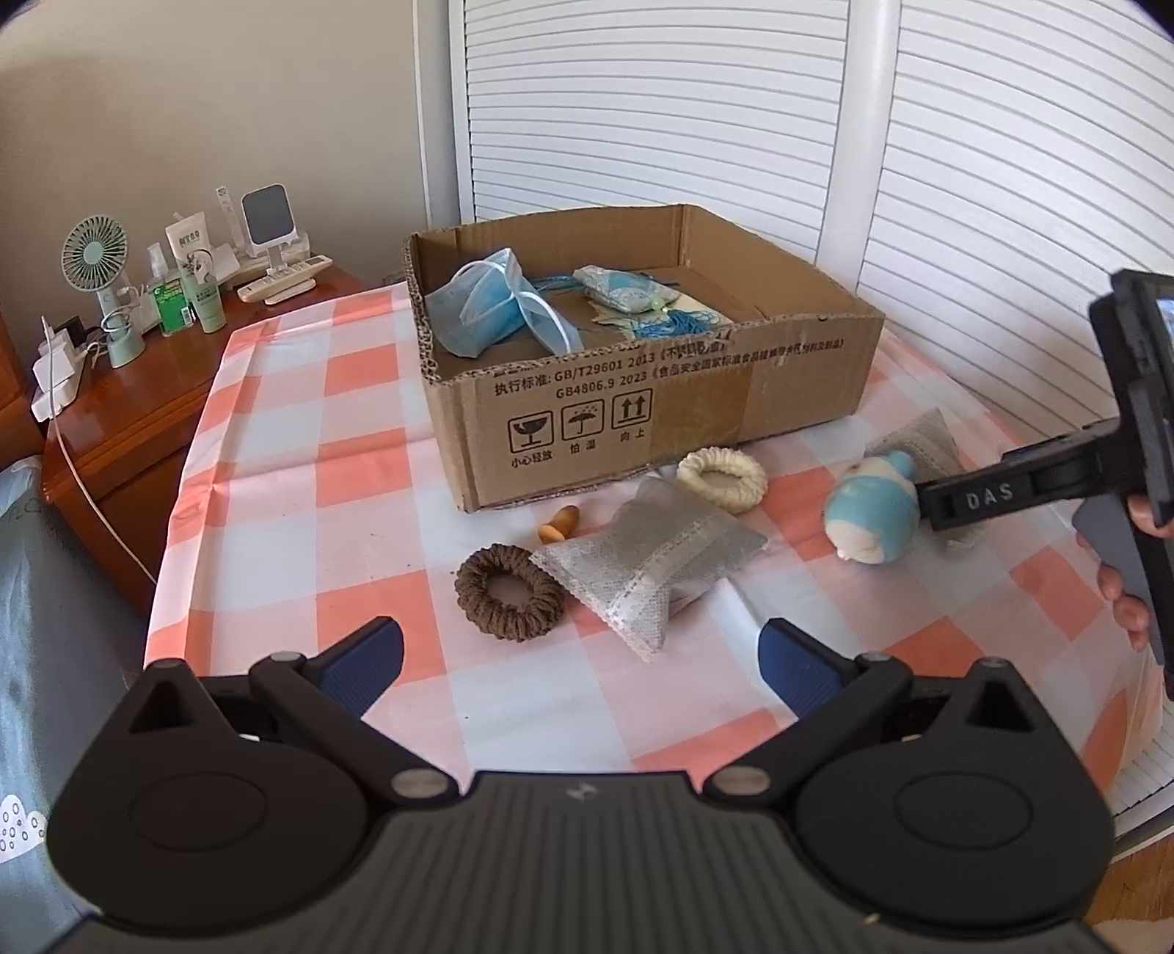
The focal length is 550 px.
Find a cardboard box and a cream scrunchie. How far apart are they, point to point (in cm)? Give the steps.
Cardboard box: pixel (523, 422), depth ≈ 22.9 cm
Cream scrunchie: pixel (739, 498), depth ≈ 25.3 cm
Gap across the image ≈ 10.5 cm
Depth gap = 25.3 − 22.9 = 2.4 cm
Distance = √(gap across the image² + depth gap²) = √(10.5² + 2.4²) = 10.8 cm
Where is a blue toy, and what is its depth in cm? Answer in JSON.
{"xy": [870, 511], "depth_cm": 20.8}
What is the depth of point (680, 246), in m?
0.453
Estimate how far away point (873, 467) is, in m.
0.222
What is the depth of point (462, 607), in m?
0.213
